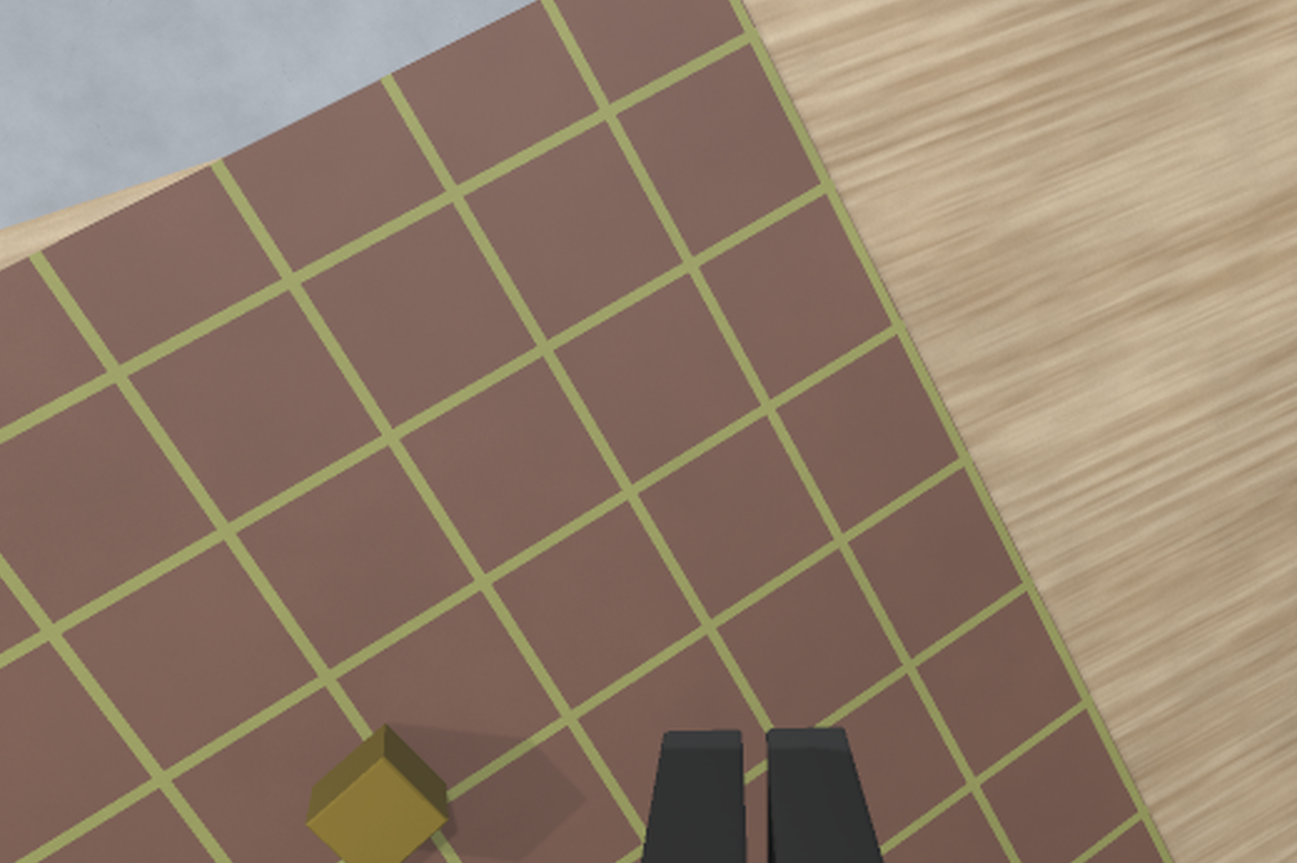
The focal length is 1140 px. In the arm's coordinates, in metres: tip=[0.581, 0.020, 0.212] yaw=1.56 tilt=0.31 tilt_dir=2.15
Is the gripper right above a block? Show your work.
Block: pixel (377, 806)
Where the gripper would land: (515, 448)
Offset right in the picture ≈ -0.038 m
Offset up in the picture ≈ -0.082 m
Picture right, in the arm's axes = (cos(yaw), sin(yaw)) = (cos(1.56), sin(1.56)) = (0.011, 1.000)
Picture up, in the arm's axes = (-sin(yaw), cos(yaw)) = (-1.000, 0.011)
Move = offset right × picture right + offset up × picture up = -0.038 × (0.011, 1.000) + (-0.082) × (-1.000, 0.011) = (0.082, -0.039) m
Goal = tip + move = (0.581, 0.020) + (0.082, -0.039) = (0.663, -0.019) m
Length of the move = √(0.082² + (-0.039)²) = 0.091 m
Lined up (within 0.02 m)? 0.091 ≥ 0.02, so no
